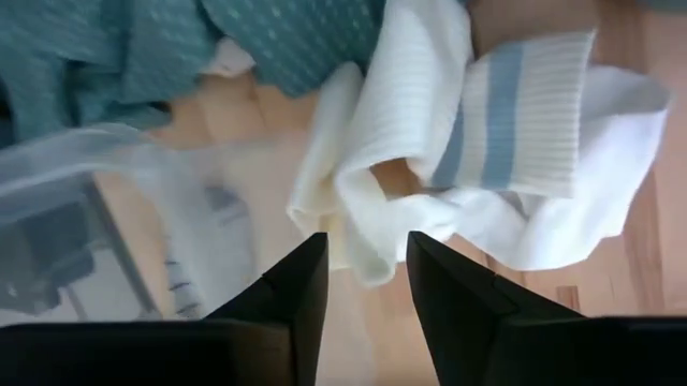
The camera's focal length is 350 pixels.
<question>Distance to point (461, 236) exceeds distance to the white cloth at (471, 139) by how much?</question>
<answer>4.7 cm</answer>
<question>What is the distance between the camera and the worktop at (616, 290)?</question>
<answer>21.6 cm</answer>
<question>From point (461, 236), how far is the white cloth at (471, 139)?</question>
<answer>7.4 cm</answer>
<question>Tell me the distance from the camera to point (220, 236).</question>
<answer>27.4 cm</answer>
<question>Could you check if point (600, 149) is closer to the camera than 8.9 cm? (yes/no)</question>
<answer>no</answer>
